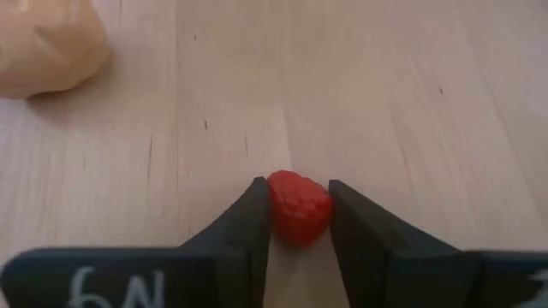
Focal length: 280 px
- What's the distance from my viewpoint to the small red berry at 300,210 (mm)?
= 92
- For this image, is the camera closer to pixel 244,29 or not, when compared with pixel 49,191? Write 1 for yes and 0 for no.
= 0
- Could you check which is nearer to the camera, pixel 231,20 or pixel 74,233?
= pixel 74,233
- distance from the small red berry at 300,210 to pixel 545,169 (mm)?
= 102
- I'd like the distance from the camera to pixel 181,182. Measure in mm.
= 108
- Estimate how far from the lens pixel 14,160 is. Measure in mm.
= 110
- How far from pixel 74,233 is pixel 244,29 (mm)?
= 110
